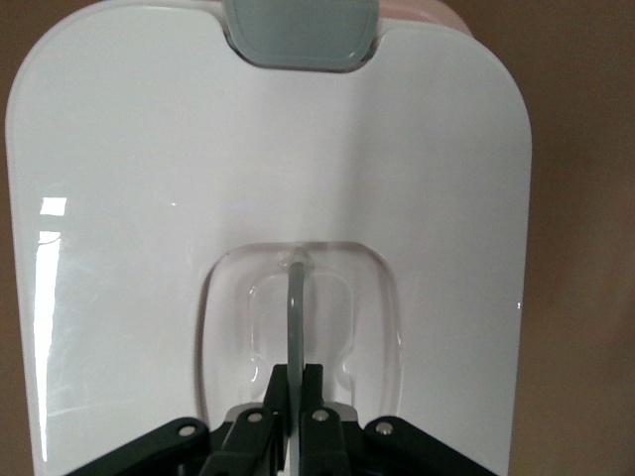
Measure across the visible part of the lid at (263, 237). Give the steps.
Physical size ≈ 25.2 cm
Endpoints: (14, 237), (526, 237)
Size in pixels = 526 - 14 = 512 px
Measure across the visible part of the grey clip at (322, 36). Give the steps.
Physical size ≈ 7.1 cm
Endpoints: (227, 36), (376, 36)
Size in pixels = 376 - 227 = 149 px
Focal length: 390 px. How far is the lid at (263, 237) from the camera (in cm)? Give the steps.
Depth = focal length · physical size / size in pixels = 390 · 25.2 / 512 = 19.2 cm
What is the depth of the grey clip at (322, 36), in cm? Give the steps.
Depth = focal length · physical size / size in pixels = 390 · 7.1 / 149 = 18.6 cm
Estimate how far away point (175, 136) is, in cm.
17.9
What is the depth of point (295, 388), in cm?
14.5
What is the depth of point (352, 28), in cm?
18.4
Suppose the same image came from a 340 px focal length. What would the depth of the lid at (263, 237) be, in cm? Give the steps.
Depth = focal length · physical size / size in pixels = 340 · 25.2 / 512 = 16.7 cm
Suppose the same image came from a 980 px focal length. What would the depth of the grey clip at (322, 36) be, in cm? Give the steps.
Depth = focal length · physical size / size in pixels = 980 · 7.1 / 149 = 46.7 cm
